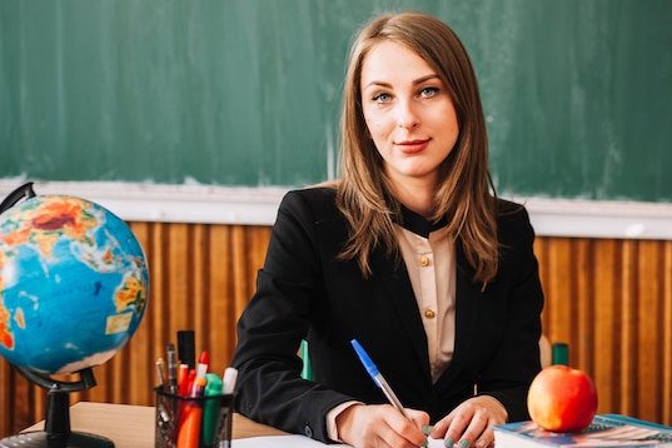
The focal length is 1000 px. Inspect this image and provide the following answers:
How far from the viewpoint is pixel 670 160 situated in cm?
313

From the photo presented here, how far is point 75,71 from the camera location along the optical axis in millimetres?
3438

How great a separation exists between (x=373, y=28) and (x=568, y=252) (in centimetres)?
136

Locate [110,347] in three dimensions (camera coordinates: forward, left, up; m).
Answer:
(1.44, 0.32, -0.18)

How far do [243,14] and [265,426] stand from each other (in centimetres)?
191

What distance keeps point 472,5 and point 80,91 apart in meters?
1.36

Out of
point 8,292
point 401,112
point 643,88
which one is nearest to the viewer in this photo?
point 8,292

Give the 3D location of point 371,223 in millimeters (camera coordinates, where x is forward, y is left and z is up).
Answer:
(2044, -72, 1)

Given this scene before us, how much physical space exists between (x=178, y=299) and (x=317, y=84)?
34.3 inches

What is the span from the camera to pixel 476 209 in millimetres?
2144

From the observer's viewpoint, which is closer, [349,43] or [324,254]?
[324,254]

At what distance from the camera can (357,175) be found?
2117mm

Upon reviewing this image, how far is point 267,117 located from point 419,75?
137 cm

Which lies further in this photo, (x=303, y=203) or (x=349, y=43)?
(x=349, y=43)

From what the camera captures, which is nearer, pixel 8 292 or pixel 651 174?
pixel 8 292

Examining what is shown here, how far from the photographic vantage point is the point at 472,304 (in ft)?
6.74

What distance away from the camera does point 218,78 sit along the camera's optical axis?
11.1ft

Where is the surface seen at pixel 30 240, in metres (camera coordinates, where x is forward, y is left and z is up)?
(1.41, 0.43, -0.02)

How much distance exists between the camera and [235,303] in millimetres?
3381

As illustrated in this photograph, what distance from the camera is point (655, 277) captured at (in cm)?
315

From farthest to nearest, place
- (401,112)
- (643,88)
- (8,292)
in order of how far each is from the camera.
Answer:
1. (643,88)
2. (401,112)
3. (8,292)

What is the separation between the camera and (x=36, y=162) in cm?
347

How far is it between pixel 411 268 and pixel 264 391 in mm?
438
